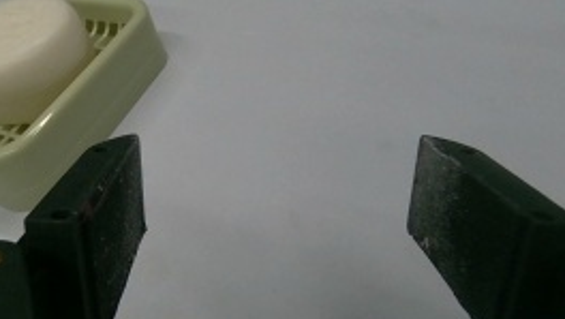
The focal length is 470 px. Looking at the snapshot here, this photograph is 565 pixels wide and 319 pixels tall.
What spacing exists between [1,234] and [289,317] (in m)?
0.129

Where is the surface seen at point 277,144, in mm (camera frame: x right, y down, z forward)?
(-3, -7, 210)

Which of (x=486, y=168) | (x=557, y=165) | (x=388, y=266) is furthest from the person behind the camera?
(x=557, y=165)

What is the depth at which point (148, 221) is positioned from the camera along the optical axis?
18.9 centimetres

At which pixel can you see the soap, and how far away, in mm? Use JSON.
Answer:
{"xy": [16, 56], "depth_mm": 185}

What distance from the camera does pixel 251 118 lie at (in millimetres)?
222

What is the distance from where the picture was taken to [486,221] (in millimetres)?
82

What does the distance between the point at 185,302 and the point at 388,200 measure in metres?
0.087

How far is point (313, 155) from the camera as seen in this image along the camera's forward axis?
20.4 cm

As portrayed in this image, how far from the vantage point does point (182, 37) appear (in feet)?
0.882

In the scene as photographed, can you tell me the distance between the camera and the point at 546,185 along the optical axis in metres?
0.186

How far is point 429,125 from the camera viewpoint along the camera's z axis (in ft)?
0.689

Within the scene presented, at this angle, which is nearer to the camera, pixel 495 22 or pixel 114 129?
pixel 114 129

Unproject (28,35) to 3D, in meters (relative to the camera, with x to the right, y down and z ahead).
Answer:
(-0.111, -0.055, 0.193)

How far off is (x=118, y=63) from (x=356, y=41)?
124mm

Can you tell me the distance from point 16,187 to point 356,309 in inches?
5.67

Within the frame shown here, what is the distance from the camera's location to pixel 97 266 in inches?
2.85

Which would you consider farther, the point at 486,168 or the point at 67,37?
the point at 67,37
